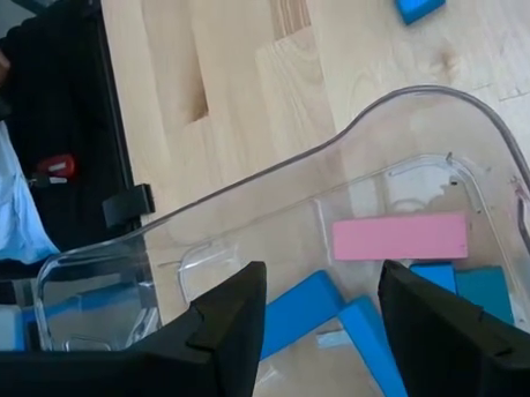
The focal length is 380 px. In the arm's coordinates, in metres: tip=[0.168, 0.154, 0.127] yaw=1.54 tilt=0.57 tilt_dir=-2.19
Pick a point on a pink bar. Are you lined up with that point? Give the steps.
Pink bar: at (400, 236)
Where the gripper would land: (411, 232)
Error right in the image ≈ -0.006 m
Error up in the image ≈ -0.002 m
Image right, in the arm's axes = (cos(yaw), sin(yaw)) = (cos(1.54), sin(1.54)) = (0.031, 1.000)
Image up, in the arm's axes = (-sin(yaw), cos(yaw)) = (-1.000, 0.031)
Move = error right × image right + error up × image up = -0.006 × (0.031, 1.000) + (-0.002) × (-1.000, 0.031) = (0.002, -0.006) m
New position = tip + move = (0.168, 0.154) + (0.002, -0.006) = (0.170, 0.148) m
Length of the move = √(0.002² + (-0.006)²) = 0.006 m
Lined up (within 0.02 m)? 0.006 < 0.02, so yes
